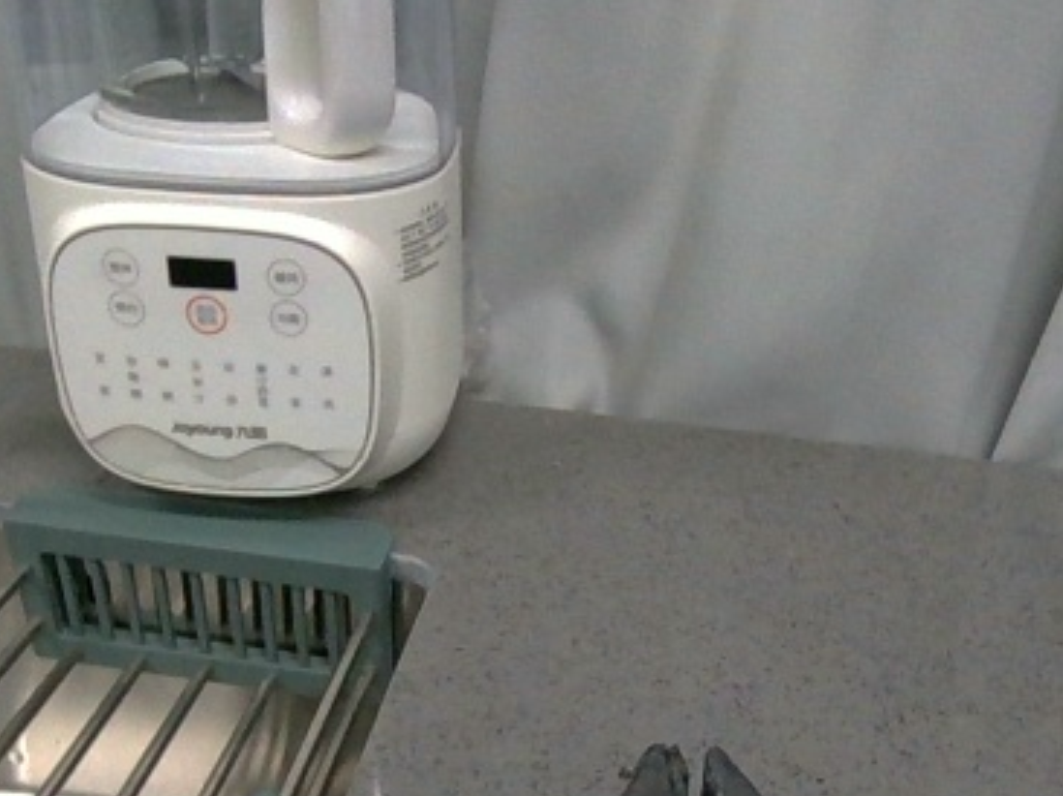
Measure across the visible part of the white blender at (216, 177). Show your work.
Actual size ~ 19.2 cm
Edges: (27, 177), (457, 177)
Apparent size = 457 - 27 = 430 px
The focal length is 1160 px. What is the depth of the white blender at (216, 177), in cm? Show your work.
Depth = focal length * actual size / apparent size = 1160 * 19.2 / 430 = 51.8 cm
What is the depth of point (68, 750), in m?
0.566
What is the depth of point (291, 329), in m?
0.518
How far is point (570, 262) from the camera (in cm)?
71.4
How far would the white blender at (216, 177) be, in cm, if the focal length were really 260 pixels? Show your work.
Depth = focal length * actual size / apparent size = 260 * 19.2 / 430 = 11.6 cm
